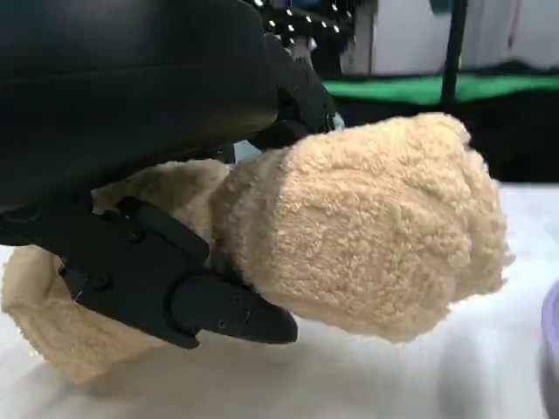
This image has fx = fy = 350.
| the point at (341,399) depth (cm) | 13.2 |
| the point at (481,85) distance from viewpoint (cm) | 67.1 |
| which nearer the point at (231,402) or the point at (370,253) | point at (370,253) |
